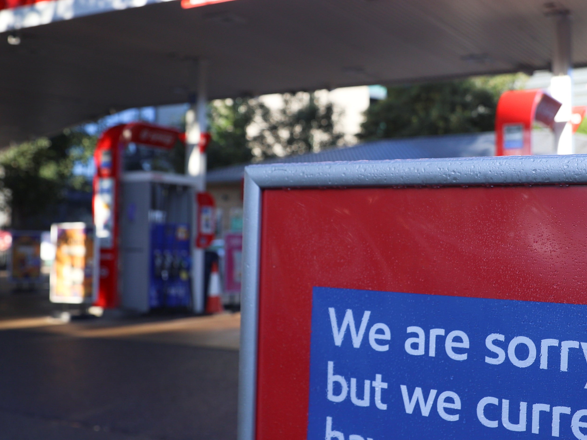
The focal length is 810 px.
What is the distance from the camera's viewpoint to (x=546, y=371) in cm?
109

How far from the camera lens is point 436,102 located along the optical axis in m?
31.1

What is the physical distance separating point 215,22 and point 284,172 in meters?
12.0

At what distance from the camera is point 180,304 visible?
15940mm

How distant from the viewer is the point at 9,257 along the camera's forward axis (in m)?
23.3

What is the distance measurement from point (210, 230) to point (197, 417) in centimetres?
944

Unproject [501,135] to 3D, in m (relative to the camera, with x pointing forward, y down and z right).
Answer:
(10.34, -1.08, 2.66)

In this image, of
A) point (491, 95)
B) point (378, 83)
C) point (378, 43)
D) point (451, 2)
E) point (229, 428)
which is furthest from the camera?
point (491, 95)

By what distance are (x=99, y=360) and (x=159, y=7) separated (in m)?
5.43

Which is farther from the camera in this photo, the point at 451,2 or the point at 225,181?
the point at 225,181

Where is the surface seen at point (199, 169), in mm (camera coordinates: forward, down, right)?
(15994, -1005, -1862)

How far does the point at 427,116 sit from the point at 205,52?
57.5ft

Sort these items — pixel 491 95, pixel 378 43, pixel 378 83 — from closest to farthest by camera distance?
pixel 378 43, pixel 378 83, pixel 491 95

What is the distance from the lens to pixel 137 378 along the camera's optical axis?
830cm

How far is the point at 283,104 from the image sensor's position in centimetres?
3458

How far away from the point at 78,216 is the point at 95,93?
89.0ft

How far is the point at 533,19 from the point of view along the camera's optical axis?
12.4 metres

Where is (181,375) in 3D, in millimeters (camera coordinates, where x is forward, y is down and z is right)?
(8556, 1630, -1179)

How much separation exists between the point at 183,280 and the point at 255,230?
14.8 meters

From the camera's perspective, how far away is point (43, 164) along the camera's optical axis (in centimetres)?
3118

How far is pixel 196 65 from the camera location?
16241mm

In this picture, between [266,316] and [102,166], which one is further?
[102,166]

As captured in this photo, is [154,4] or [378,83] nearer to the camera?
[154,4]
